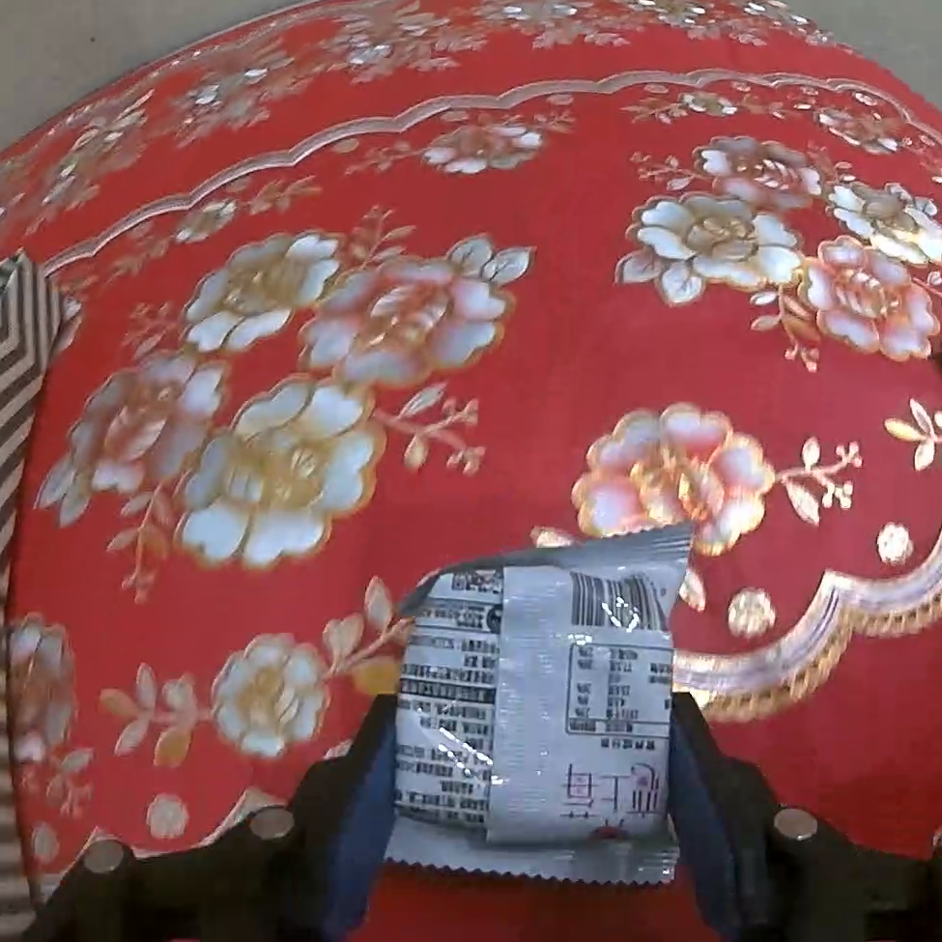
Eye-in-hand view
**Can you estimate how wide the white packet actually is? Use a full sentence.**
Measured across, the white packet comes to 49 mm.

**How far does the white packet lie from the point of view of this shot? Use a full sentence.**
The distance between the lens and the white packet is 104 mm.

